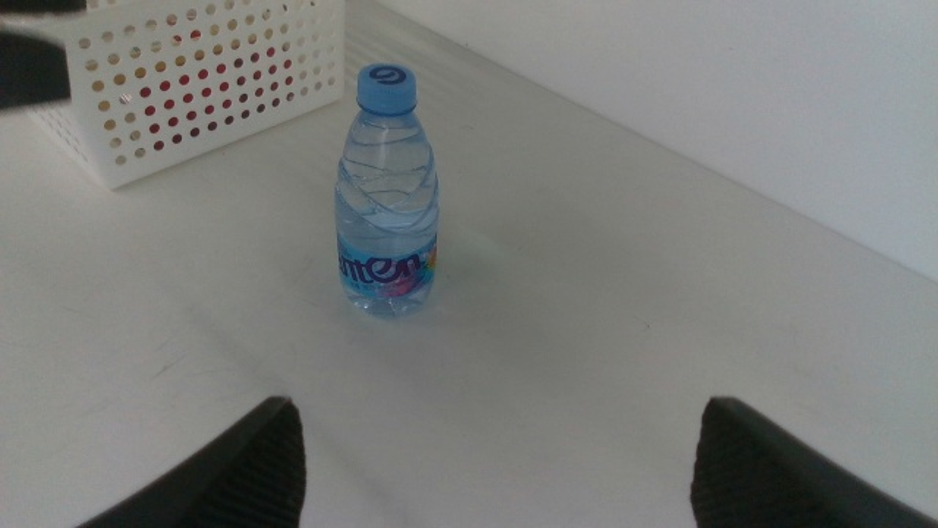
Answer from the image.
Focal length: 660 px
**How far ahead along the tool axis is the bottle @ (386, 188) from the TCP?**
26.6 centimeters

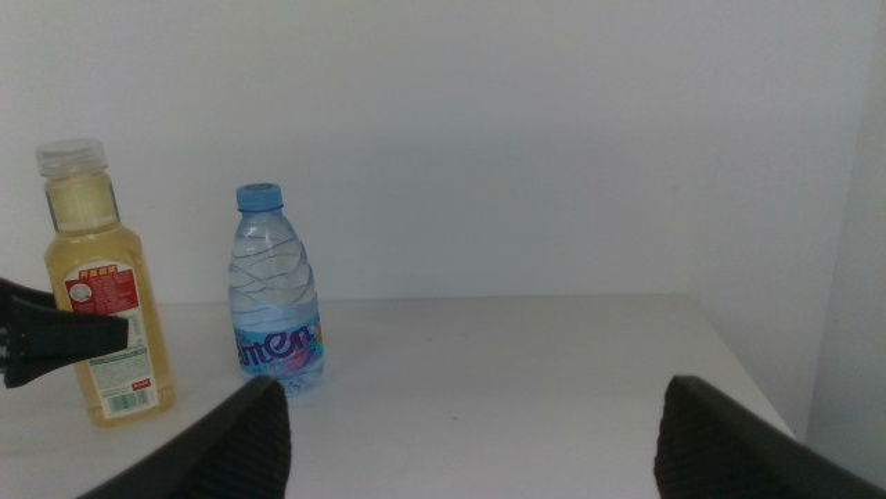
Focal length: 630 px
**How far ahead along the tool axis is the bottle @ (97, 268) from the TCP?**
27.9 centimeters

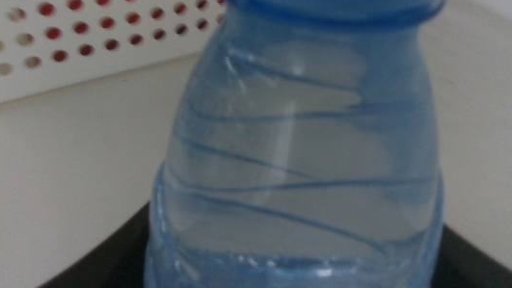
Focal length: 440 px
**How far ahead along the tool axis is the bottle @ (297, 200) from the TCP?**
8.9 centimeters

